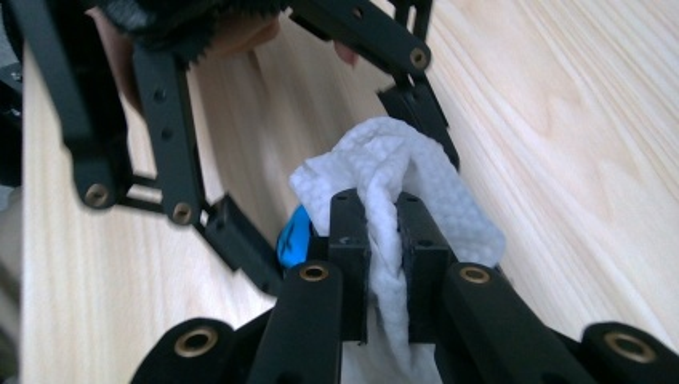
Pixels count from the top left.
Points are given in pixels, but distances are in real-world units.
Input: Kindly provide the distance between the spot at pixel (x=378, y=184) and the spot at pixel (x=562, y=252).
Output: Close to 9.6cm.
Input: What's the camera's distance to the spot at pixel (x=101, y=320)?
Output: Roughly 13.8cm from the viewpoint.
Input: In this picture, how far from the camera is the spot at pixel (x=29, y=119)?
Output: The camera is 18.0cm from the spot at pixel (x=29, y=119).
Input: What's the distance from my viewpoint to the spot at pixel (x=562, y=252)?
Output: About 13.3cm from the camera.
